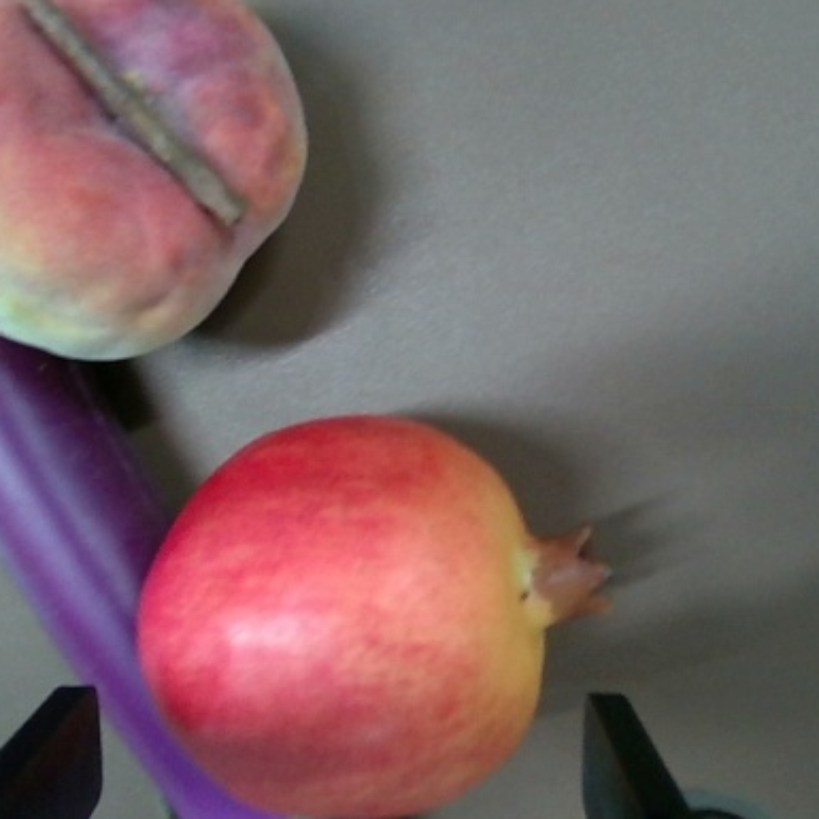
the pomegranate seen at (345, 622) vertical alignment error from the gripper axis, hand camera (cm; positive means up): +3.0
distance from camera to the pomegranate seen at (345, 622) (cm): 13.0
